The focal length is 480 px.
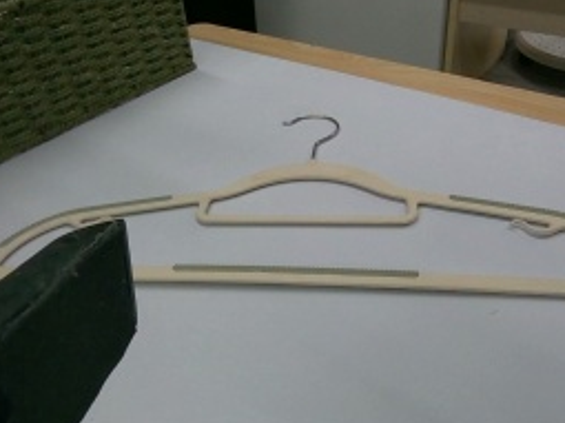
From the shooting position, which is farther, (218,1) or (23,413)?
(218,1)

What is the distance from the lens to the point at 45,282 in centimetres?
7.1

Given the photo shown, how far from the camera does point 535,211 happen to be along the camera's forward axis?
0.303 metres

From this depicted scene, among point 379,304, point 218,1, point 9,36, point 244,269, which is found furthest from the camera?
point 218,1

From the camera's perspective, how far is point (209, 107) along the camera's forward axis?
480 mm

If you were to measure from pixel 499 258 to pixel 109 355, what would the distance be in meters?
0.253

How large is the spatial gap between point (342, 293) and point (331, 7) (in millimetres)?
1512

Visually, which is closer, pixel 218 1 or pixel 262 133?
pixel 262 133

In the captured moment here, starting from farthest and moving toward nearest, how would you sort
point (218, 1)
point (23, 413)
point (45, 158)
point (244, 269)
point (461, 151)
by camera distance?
1. point (218, 1)
2. point (45, 158)
3. point (461, 151)
4. point (244, 269)
5. point (23, 413)

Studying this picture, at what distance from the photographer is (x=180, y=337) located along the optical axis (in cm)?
26.4

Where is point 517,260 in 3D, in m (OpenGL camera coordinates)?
(0.140, -0.029, -0.278)

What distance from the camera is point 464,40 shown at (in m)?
1.509

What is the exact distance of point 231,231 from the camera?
32.8 cm

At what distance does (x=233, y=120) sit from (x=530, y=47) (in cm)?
165.1

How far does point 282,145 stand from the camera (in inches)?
16.08

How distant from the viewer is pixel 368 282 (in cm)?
27.4

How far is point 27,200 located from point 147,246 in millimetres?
125

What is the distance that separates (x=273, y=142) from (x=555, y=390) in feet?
0.916

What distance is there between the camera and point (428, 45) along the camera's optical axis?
4.867ft

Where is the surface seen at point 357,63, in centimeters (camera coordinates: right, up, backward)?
(9.2, 18.1, -57.8)

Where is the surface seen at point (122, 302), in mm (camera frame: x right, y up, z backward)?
(-28, -16, -88)

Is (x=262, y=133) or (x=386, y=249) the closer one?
(x=386, y=249)

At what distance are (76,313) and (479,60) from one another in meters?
1.867
